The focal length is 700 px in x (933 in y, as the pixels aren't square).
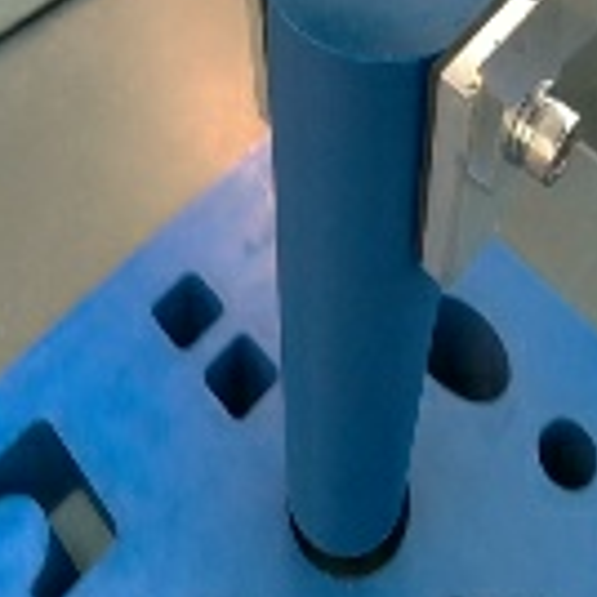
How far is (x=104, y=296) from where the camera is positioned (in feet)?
0.954

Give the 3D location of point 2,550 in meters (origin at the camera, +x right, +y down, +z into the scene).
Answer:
(-0.102, 0.065, 0.244)

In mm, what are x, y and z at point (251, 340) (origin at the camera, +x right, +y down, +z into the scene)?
(-18, 13, 281)

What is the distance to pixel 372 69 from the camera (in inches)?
4.30

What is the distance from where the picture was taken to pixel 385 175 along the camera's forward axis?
12.2 centimetres

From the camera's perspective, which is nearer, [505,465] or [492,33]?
[492,33]

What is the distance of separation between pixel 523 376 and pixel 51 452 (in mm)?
188

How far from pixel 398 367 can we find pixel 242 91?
286 millimetres

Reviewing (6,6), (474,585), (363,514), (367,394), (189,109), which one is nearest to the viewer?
(367,394)

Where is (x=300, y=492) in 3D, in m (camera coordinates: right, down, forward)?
(0.001, 0.042, 0.202)

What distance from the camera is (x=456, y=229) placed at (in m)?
0.120

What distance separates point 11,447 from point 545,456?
0.675 feet

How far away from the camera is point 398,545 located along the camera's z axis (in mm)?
240

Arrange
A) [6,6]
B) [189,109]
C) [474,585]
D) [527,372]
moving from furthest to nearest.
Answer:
[6,6] > [189,109] > [527,372] > [474,585]

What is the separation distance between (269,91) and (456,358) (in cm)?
20.0

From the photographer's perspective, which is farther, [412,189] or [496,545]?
[496,545]

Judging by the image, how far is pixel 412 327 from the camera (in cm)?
15.0

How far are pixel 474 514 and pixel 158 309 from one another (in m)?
0.140

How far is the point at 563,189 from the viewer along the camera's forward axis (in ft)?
1.245

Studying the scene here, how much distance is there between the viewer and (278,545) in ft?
0.794

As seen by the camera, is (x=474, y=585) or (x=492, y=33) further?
(x=474, y=585)

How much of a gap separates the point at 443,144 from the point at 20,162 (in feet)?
1.101

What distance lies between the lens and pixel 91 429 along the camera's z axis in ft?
0.865
